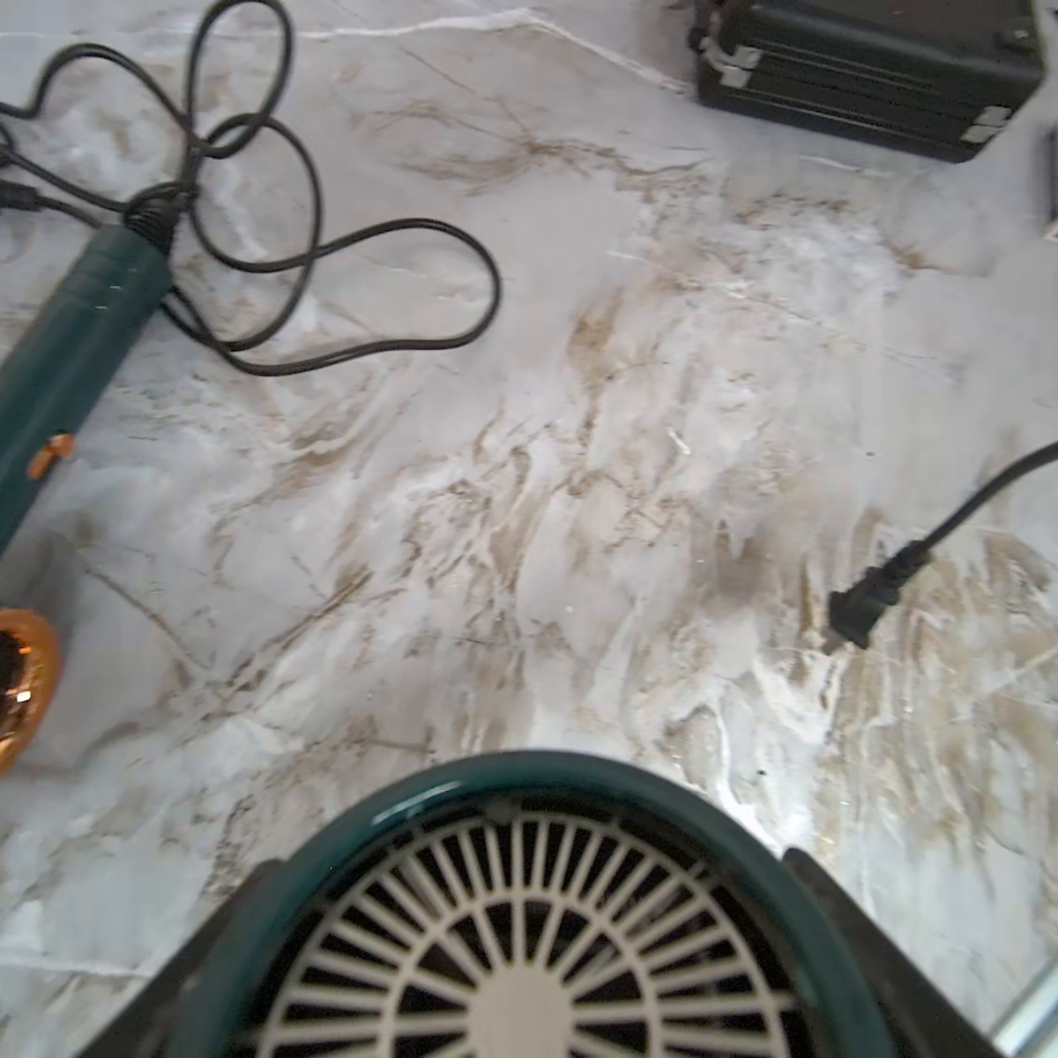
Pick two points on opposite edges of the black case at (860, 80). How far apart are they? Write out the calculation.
Real size ≈ 20.9 cm
Opposite edges: (697, 80), (1041, 80)
Apparent size = 1041 - 697 = 344 px
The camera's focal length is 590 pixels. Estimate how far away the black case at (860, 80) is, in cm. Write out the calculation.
Depth = focal length × real size / apparent size = 590 × 20.9 / 344 = 35.8 cm
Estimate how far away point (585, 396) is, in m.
0.330
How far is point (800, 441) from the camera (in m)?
0.347
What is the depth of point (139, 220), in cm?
27.8
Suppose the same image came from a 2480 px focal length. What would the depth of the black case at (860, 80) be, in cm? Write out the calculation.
Depth = focal length × real size / apparent size = 2480 × 20.9 / 344 = 150.7 cm
